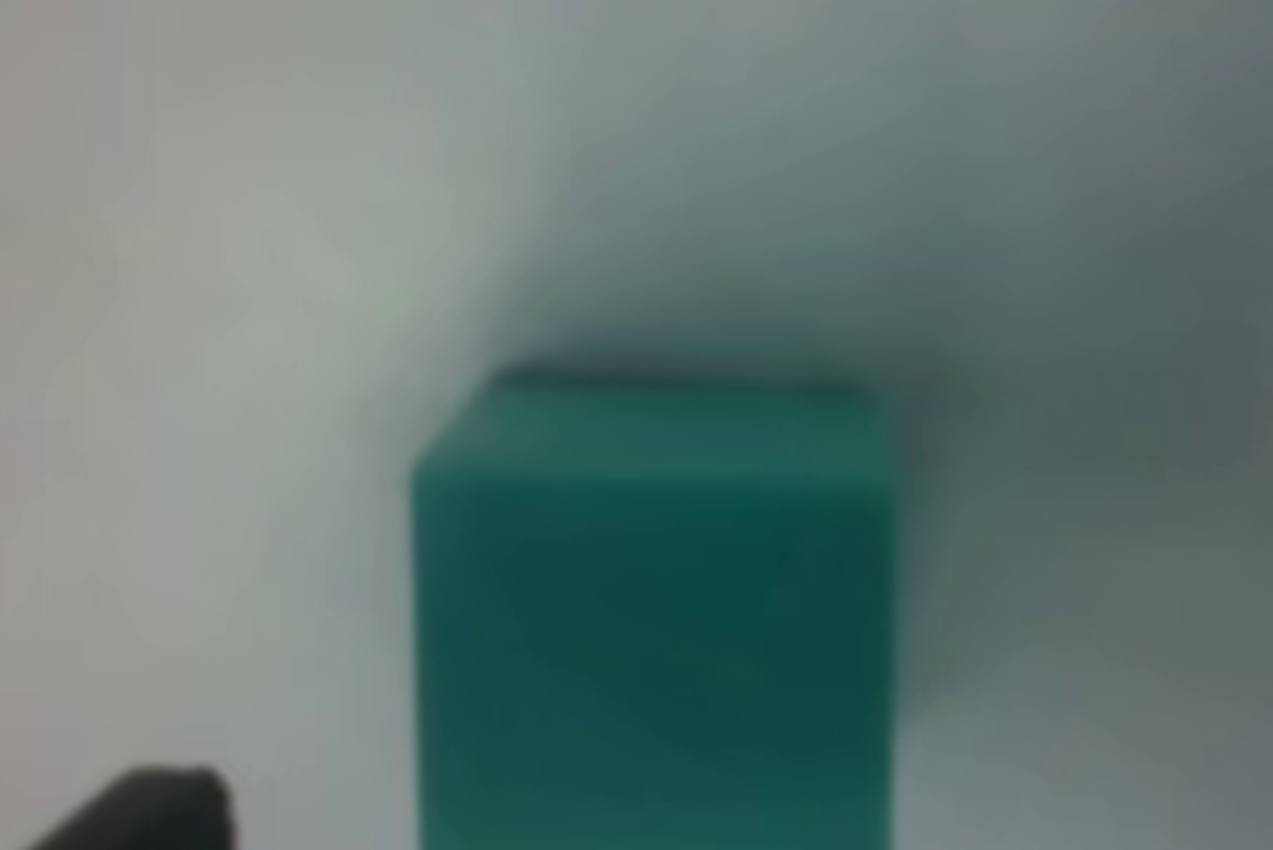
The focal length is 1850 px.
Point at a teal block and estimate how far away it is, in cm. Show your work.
Location: (659, 650)
Opposite edges: (416, 646), (894, 653)
Apparent size = √((894 − 416)² + (653 − 646)²) = 478 px
Physical size ≈ 3.9 cm
Depth = focal length × physical size / apparent size = 1850 × 3.9 / 478 = 15.1 cm
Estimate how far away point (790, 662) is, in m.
0.15
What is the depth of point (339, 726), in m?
0.19
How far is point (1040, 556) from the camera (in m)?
0.19
